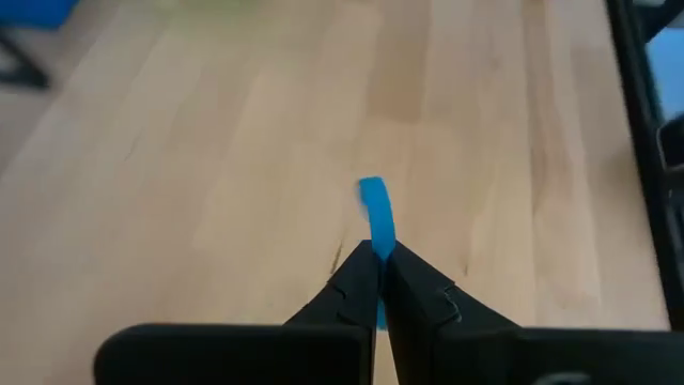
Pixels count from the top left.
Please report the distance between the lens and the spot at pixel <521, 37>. ~33.8 cm
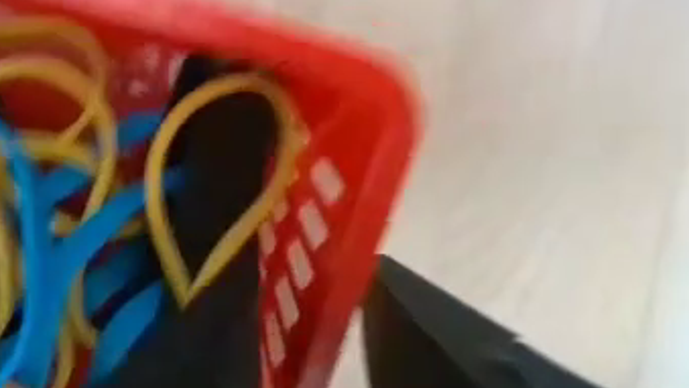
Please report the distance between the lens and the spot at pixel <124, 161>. ~11.6 cm
